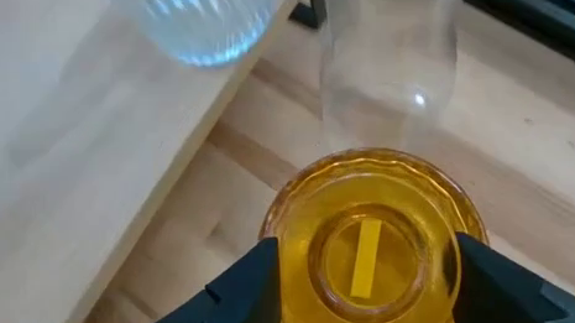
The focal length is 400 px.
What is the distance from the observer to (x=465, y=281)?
3.15 inches

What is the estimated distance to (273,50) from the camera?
0.229 metres

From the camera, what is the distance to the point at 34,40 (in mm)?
203

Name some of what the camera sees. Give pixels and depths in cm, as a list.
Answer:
- amber-yellow vase (369, 266): 11.2 cm

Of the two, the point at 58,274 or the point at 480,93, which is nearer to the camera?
the point at 58,274

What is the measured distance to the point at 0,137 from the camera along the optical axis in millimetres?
194

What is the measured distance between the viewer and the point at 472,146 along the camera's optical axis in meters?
0.195

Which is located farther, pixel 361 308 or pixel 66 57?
pixel 66 57

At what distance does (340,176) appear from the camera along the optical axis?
122 mm

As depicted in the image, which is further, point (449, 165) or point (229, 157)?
point (229, 157)

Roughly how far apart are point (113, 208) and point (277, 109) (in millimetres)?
95

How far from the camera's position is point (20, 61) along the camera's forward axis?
7.93 inches

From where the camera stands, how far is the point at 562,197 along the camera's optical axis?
181mm

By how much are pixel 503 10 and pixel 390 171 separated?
14.3cm

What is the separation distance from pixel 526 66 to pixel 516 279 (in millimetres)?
166

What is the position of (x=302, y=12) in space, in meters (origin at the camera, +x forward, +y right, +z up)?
(0.227, 0.009, 0.082)

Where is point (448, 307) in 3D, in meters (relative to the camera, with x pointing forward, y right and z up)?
(0.087, 0.037, -0.034)
